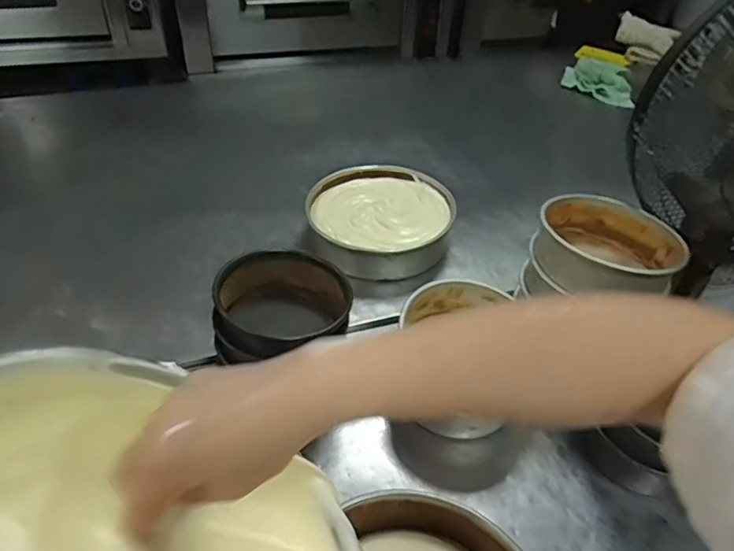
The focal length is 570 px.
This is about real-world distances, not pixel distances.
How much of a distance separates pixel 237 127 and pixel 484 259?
67.6cm

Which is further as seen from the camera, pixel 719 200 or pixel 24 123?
pixel 24 123

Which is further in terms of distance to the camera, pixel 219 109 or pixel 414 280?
pixel 219 109

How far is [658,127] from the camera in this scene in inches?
28.13

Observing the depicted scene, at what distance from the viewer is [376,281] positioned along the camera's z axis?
3.185 ft

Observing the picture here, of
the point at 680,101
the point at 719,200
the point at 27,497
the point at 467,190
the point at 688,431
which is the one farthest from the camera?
the point at 467,190

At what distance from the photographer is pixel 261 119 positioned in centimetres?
134.5

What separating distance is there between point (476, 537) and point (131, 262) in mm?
836

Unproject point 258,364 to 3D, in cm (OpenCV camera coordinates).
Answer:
(-6.1, 5.1, 32.3)

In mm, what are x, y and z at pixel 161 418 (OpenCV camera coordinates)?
(-114, 79, 315)

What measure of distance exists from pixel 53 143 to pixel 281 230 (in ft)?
2.211

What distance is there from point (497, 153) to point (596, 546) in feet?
2.835

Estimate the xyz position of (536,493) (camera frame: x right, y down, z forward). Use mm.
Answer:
(212, 272, 712)

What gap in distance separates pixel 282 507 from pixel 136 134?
108.1 centimetres

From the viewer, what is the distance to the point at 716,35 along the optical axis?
61.2cm

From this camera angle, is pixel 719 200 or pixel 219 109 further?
pixel 219 109

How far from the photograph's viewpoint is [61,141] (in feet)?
4.386

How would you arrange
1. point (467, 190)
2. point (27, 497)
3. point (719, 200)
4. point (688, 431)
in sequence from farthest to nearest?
point (467, 190) > point (719, 200) > point (27, 497) > point (688, 431)

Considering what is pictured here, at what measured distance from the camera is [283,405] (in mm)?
298

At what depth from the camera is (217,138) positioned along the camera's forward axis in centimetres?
131.4

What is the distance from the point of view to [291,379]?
0.994ft

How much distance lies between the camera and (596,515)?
2.288 ft

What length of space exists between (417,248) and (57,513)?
0.648m
